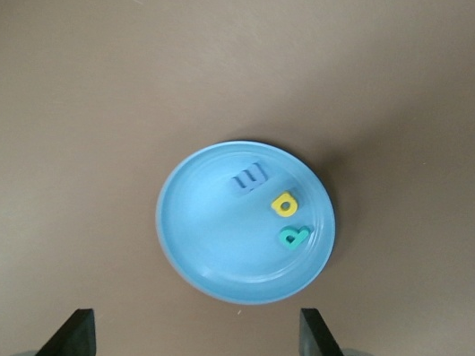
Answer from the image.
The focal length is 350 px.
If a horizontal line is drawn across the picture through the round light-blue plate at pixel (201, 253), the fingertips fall below it.
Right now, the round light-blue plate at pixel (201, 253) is 26 centimetres from the gripper tips.
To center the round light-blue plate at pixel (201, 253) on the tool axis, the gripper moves 1 centimetre left and 4 centimetres down.
